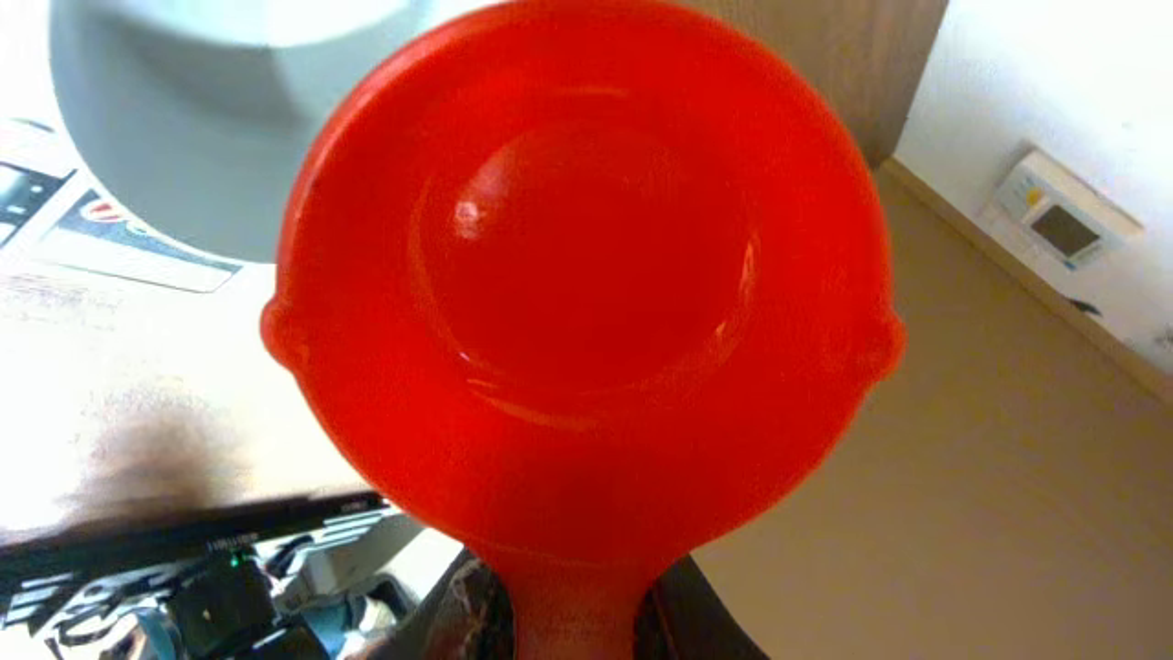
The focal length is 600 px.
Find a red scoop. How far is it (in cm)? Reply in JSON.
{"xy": [587, 275], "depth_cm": 9.5}
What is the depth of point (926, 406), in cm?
70.6
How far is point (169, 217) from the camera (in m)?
0.144
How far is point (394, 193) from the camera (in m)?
0.084
